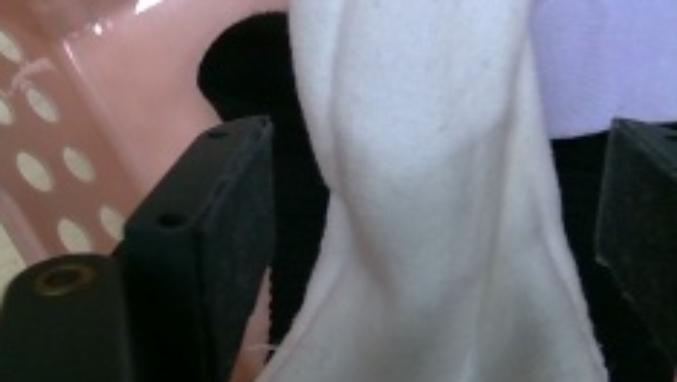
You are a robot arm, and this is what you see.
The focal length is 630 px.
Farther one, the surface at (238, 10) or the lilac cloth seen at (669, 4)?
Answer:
The surface at (238, 10).
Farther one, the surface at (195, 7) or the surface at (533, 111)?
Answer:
The surface at (195, 7).
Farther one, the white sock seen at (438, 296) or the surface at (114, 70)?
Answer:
The surface at (114, 70).
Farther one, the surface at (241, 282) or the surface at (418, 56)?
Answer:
The surface at (418, 56).
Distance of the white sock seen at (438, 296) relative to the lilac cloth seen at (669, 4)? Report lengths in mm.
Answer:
About 84 millimetres.
